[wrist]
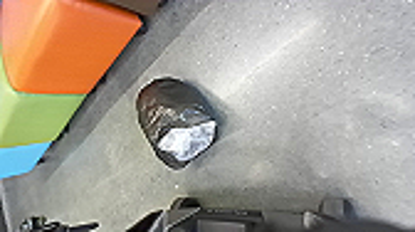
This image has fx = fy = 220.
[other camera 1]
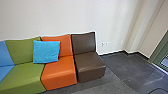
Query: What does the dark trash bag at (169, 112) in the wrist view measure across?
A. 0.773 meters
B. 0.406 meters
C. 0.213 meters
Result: C
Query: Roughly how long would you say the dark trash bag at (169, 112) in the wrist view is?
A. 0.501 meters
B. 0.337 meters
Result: B
